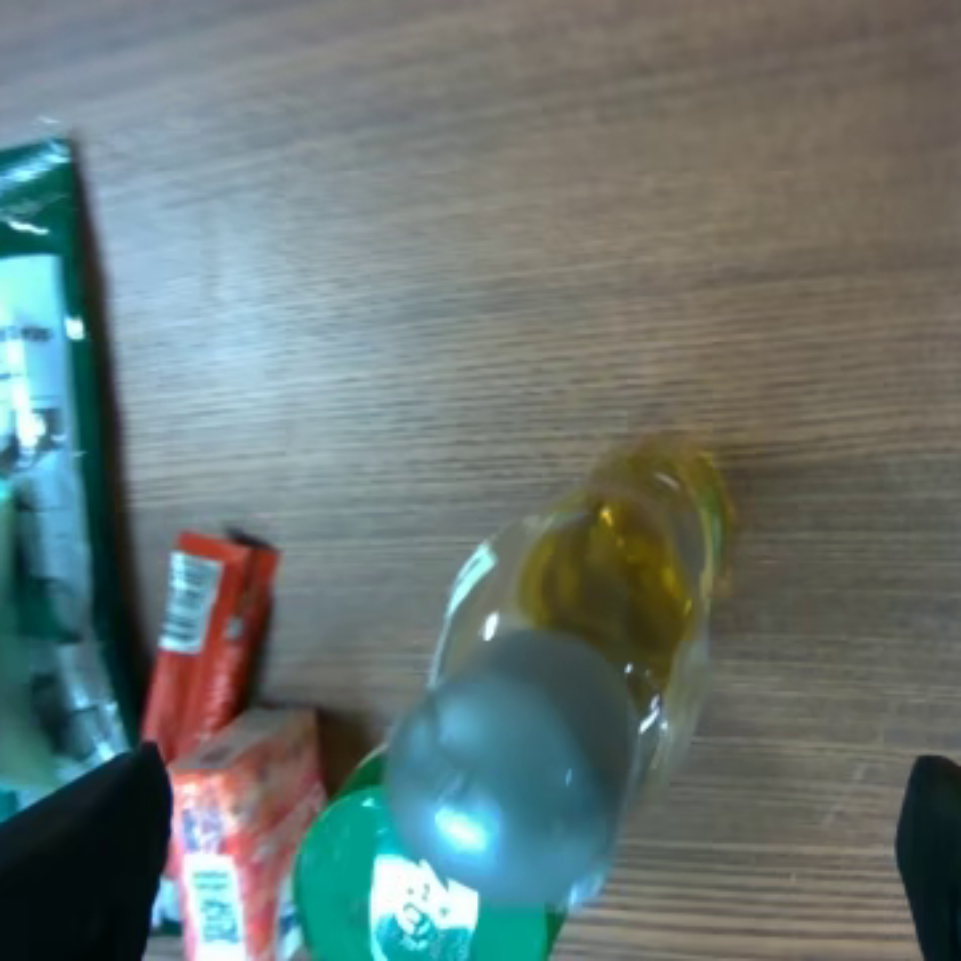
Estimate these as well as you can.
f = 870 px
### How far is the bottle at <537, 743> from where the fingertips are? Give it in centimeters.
1.0

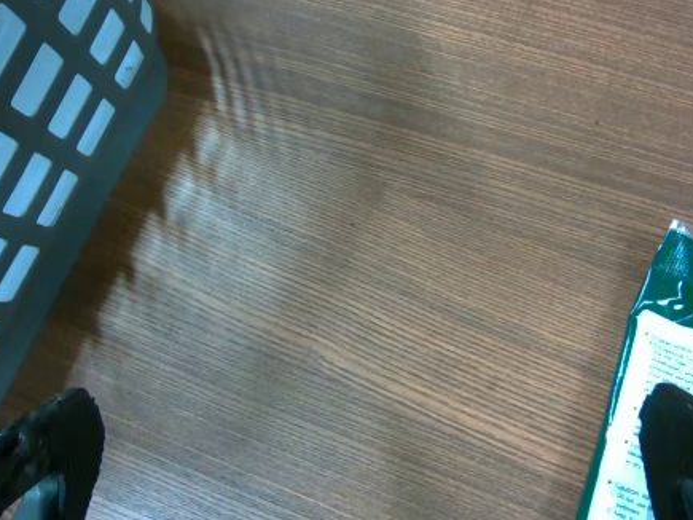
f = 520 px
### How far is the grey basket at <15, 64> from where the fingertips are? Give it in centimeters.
17.9

